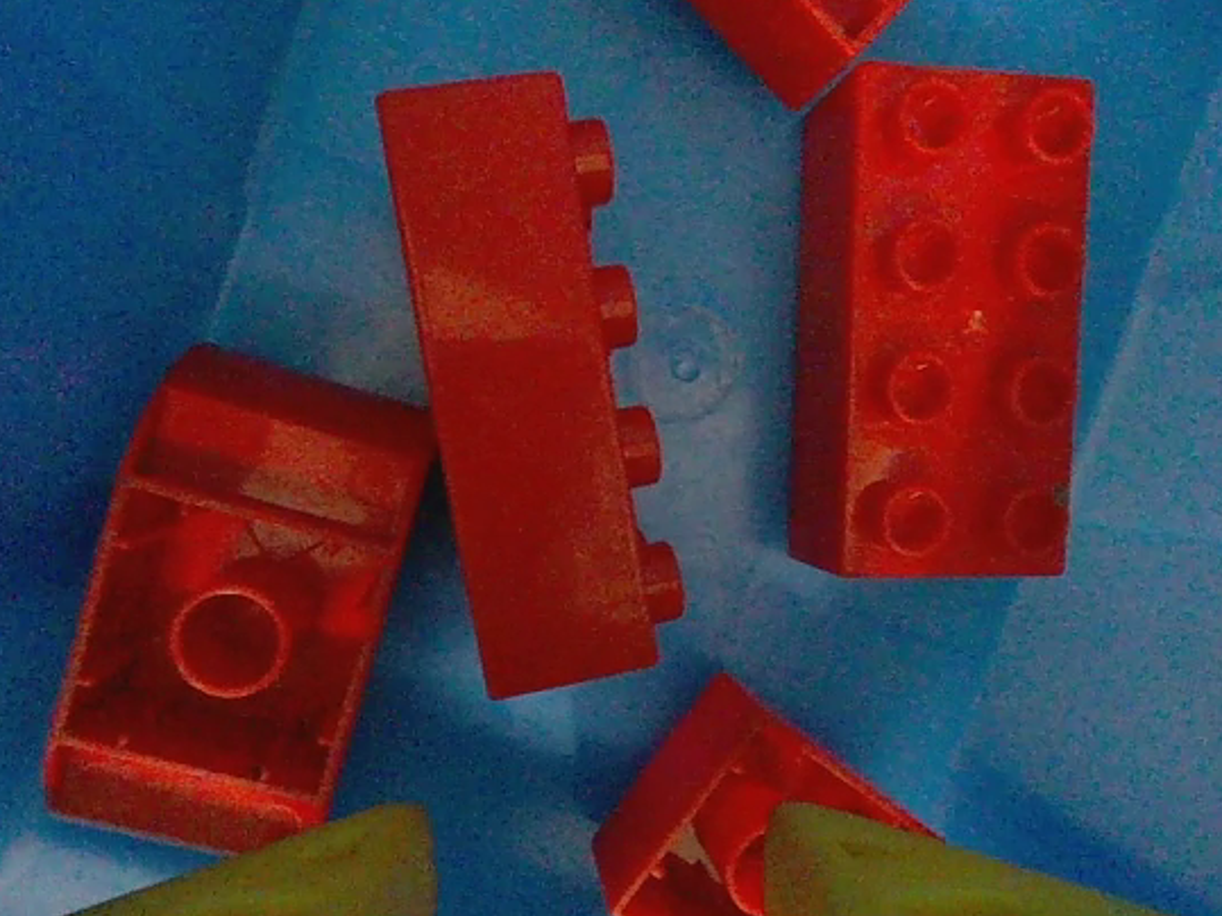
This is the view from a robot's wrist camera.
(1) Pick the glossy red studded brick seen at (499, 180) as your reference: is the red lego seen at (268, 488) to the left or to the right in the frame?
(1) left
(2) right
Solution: 1
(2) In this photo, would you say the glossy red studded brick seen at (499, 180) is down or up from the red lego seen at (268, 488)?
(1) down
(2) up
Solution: 2
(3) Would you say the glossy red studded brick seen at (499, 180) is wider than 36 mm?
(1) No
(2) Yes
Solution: 1
